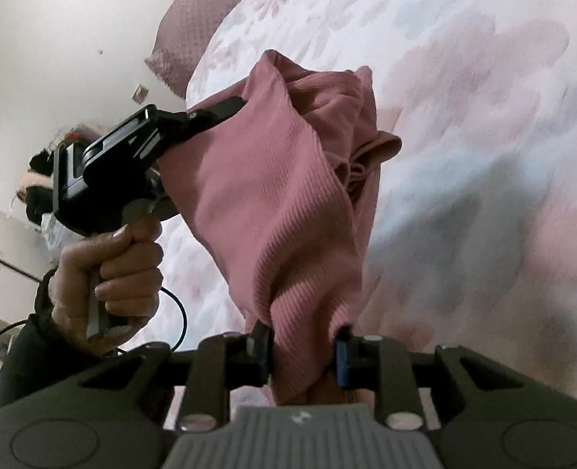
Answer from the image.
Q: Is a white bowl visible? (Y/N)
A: N.
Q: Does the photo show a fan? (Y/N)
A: N.
Q: how about pixel (60,54), is it farther than 4 m from the camera
(Y/N)
A: N.
